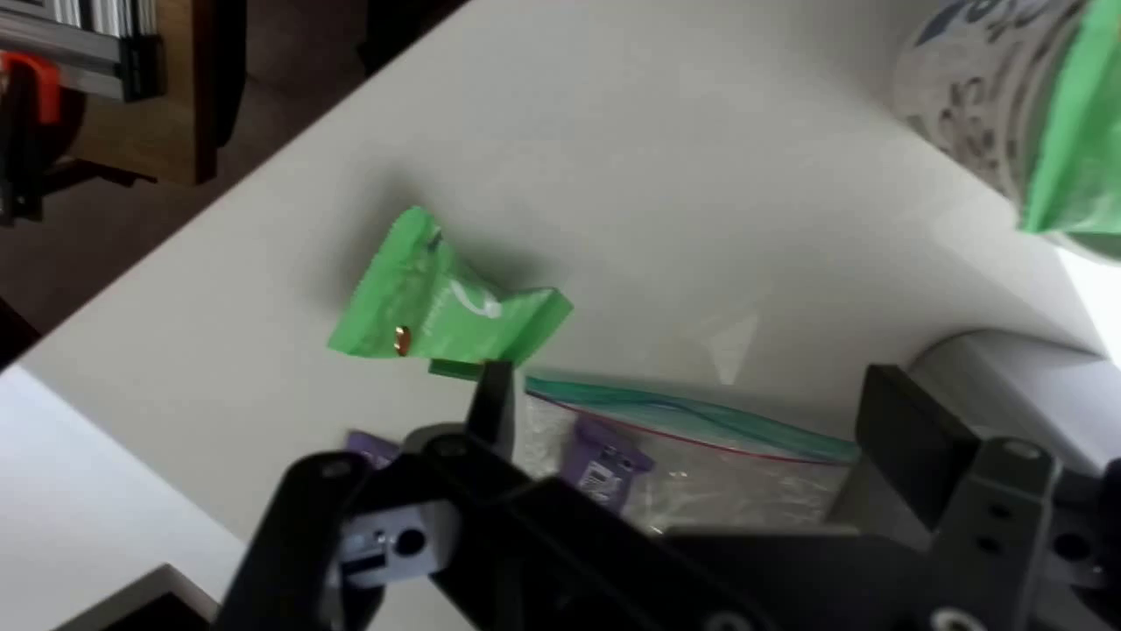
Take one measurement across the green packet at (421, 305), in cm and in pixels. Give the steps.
True size ≈ 8.7 cm
Edge pixels: (365, 271), (520, 365)
Apparent size = √((520 - 365)² + (365 - 271)²) = 181 px
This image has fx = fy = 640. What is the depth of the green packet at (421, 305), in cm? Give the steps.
Distance = focal length × true size / apparent size = 640 × 8.7 / 181 = 30.8 cm
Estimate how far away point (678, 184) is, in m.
0.305
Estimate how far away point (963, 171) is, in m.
0.295
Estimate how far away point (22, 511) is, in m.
0.415
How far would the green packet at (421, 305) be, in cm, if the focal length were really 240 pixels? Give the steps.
Distance = focal length × true size / apparent size = 240 × 8.7 / 181 = 11.5 cm
